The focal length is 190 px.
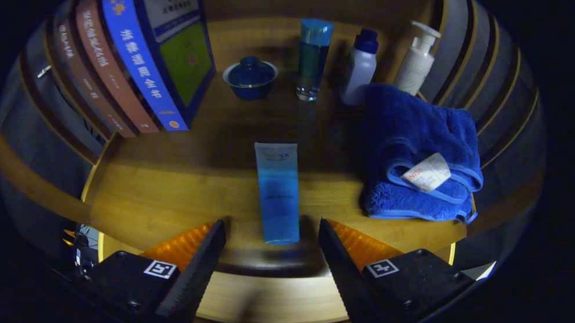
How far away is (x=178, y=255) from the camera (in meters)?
0.085

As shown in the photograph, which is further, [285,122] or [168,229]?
[285,122]

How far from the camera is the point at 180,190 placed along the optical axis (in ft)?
0.616

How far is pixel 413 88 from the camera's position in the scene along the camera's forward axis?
8.97 inches

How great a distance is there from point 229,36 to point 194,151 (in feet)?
0.734

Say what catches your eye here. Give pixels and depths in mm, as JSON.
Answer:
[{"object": "blue tube", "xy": [277, 192], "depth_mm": 178}, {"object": "countertop", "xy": [176, 190], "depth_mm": 187}]

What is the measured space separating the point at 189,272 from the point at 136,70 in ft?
0.683

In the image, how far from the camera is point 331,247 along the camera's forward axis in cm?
11.5

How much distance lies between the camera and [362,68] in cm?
20.5

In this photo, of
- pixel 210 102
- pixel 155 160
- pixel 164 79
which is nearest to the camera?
pixel 164 79

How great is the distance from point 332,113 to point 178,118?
8.41 inches

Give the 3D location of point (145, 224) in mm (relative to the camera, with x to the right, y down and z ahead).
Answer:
(-156, 85, 158)

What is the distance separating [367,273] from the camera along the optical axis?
0.068 m

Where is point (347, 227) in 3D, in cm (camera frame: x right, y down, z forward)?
(4.6, 5.8, 13.2)

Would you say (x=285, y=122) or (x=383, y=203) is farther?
(x=285, y=122)

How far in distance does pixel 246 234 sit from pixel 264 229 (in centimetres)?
2.5

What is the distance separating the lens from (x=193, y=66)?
213 mm

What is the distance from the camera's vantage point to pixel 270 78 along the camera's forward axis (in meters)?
0.234
